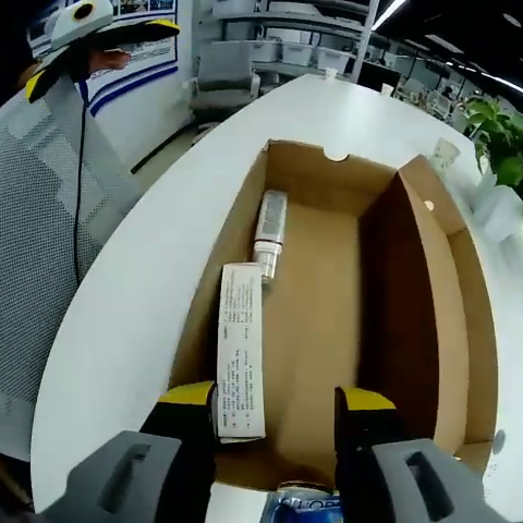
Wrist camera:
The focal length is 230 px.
The estimated depth of the box @ (x=377, y=304) from the camera is 214 mm.
To grasp the white carton @ (x=239, y=360), the gripper must open about 24 mm.
The white carton @ (x=239, y=360) lies at roughly 121 mm from the camera.
